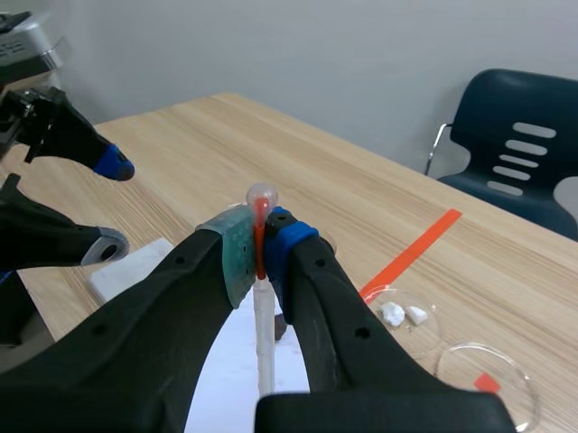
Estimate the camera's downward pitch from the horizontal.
38°
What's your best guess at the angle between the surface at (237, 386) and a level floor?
0°
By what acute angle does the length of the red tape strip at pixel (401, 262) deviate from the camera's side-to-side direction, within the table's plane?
44°
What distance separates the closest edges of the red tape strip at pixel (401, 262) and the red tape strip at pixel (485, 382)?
13.4 cm
